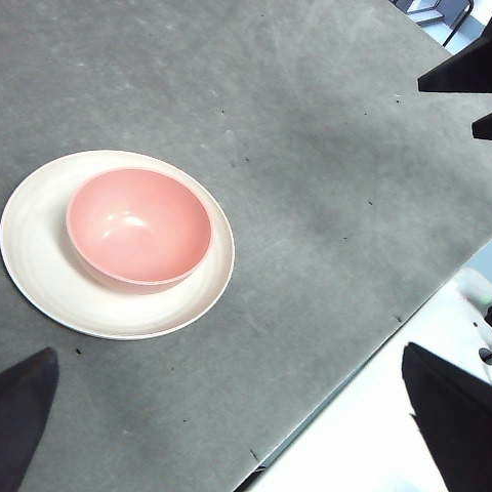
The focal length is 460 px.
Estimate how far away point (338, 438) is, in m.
0.395
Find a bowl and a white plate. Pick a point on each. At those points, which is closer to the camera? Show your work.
Bowl: pixel (138, 228), depth ≈ 44.3 cm
White plate: pixel (43, 267), depth ≈ 39.2 cm
Depths: 39.2 < 44.3
Closer to the camera: white plate
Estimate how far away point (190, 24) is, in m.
0.687
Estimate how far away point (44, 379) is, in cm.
11.5
